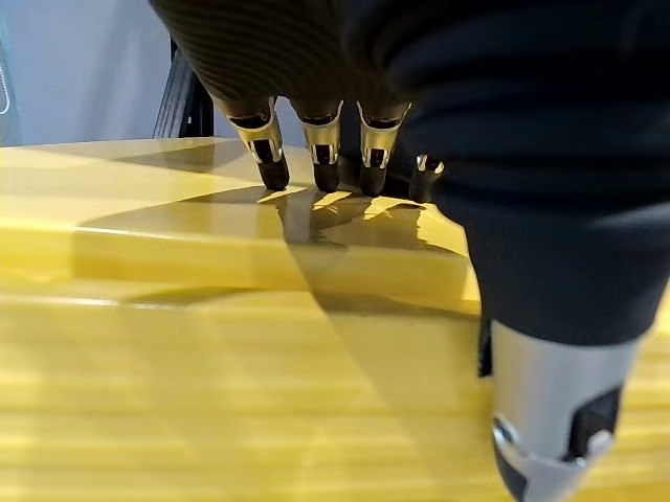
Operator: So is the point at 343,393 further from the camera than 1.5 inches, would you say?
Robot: Yes
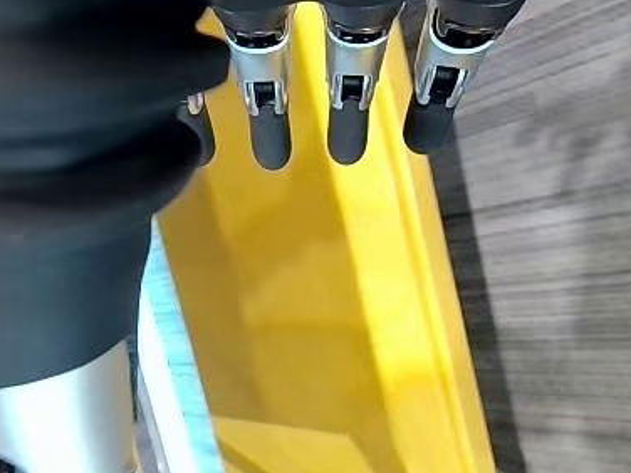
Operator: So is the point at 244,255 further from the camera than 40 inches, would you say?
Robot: No
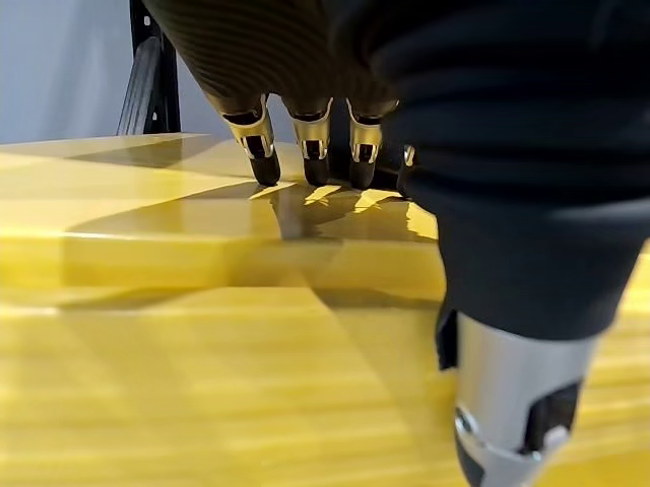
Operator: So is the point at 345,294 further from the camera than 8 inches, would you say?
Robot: No
